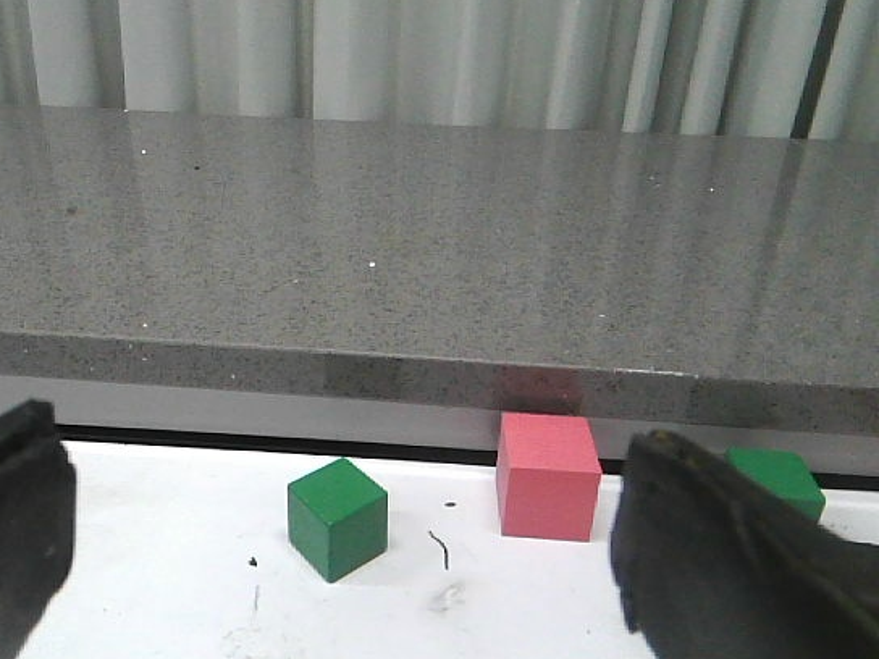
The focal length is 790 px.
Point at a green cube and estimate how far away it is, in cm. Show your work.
Position in the image: (335, 504)
Edge pixels: (312, 472), (364, 562)
Apparent size = sqrt((364 - 312)^2 + (562 - 472)^2) = 104 px
Real size ≈ 6.6 cm
Depth = focal length * real size / apparent size = 790 * 6.6 / 104 = 50.1 cm
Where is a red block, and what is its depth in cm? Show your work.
Position in the image: (546, 472)
Edge pixels: (543, 536), (552, 416)
Apparent size = sqrt((552 - 543)^2 + (536 - 416)^2) = 120 px
Real size ≈ 8.2 cm
Depth = focal length * real size / apparent size = 790 * 8.2 / 120 = 54.0 cm
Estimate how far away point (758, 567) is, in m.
0.076
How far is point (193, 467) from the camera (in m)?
0.605
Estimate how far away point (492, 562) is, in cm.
52.6
